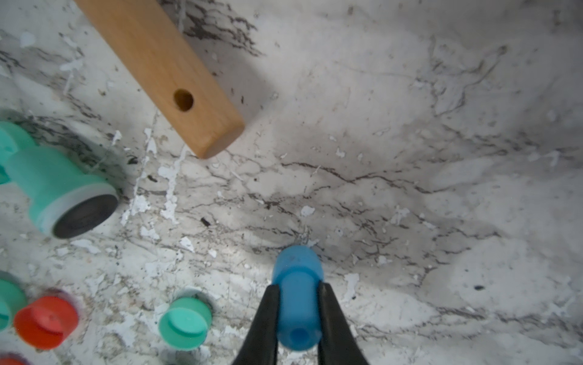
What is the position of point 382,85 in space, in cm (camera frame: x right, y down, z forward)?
(4.1, -4.1, 9.3)

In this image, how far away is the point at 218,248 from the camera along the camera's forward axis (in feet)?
0.360

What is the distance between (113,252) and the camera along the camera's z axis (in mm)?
109

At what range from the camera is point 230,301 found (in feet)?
0.386

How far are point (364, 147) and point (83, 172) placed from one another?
13.7 centimetres

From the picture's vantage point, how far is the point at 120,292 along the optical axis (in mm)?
115

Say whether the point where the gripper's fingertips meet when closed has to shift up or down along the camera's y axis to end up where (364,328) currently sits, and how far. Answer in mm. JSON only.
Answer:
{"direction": "down", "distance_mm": 33}

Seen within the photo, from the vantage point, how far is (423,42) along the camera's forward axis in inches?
3.54

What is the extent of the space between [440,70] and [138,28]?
0.120 metres

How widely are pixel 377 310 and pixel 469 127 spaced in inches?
4.10

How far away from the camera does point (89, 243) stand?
0.108 m

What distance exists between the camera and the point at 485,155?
102 mm

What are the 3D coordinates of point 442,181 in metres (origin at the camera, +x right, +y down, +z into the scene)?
(0.077, 0.000, 0.104)

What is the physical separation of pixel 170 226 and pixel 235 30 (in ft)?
0.304

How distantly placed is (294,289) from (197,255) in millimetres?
59

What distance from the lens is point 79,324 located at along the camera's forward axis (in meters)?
0.119

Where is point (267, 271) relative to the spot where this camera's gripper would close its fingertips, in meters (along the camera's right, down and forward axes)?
(-0.015, -0.004, 0.018)

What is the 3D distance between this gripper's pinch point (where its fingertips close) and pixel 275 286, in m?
0.012

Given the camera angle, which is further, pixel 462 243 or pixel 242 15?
pixel 462 243

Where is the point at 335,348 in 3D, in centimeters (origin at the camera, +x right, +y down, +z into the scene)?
(1.3, 4.7, 6.2)

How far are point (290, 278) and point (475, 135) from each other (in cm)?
10.9

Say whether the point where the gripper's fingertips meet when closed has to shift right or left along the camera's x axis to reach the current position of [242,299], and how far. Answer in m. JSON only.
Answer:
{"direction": "left", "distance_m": 0.030}

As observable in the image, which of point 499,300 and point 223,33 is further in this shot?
point 499,300

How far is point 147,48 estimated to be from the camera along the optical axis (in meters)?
0.066
